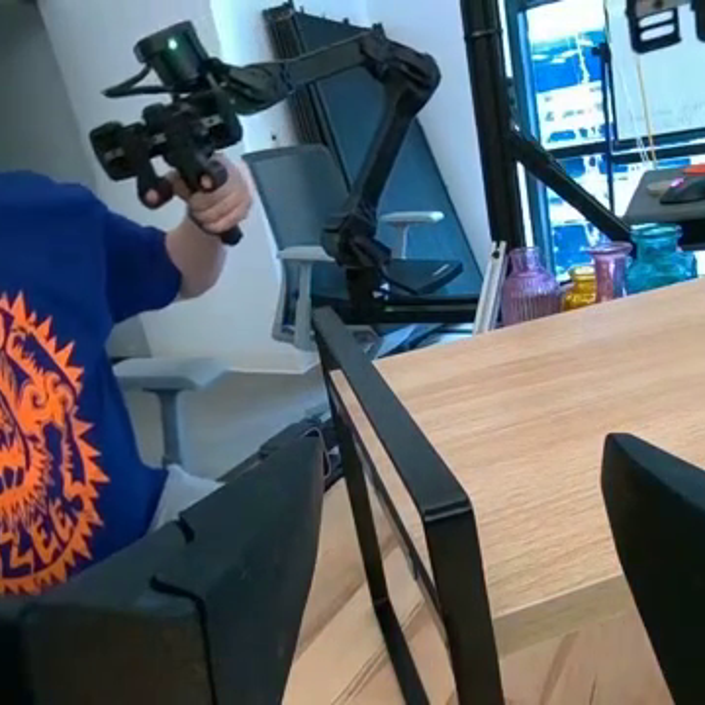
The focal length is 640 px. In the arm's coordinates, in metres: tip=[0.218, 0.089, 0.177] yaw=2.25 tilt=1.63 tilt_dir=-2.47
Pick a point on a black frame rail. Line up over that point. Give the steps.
Black frame rail: at (453, 586)
Going straight down, the gripper lands at: (502, 696)
Error right in the picture: about -0.006 m
Error up in the picture: about 0.014 m
Picture right, in the arm's axes = (cos(yaw), sin(yaw)) = (cos(2.25), sin(2.25)) = (-0.628, 0.778)
Picture up, in the arm's axes = (-sin(yaw), cos(yaw)) = (-0.778, -0.628)
Move = error right * picture right + error up * picture up = -0.006 * (-0.628, 0.778) + 0.014 * (-0.778, -0.628) = (-0.007, -0.013) m
Goal = tip + move = (0.218, 0.089) + (-0.007, -0.013) = (0.211, 0.076) m
Length of the move = sqrt((-0.007)^2 + (-0.013)^2) = 0.015 m
Lined up before moving (within 0.02 m)? 0.015 < 0.02, so yes
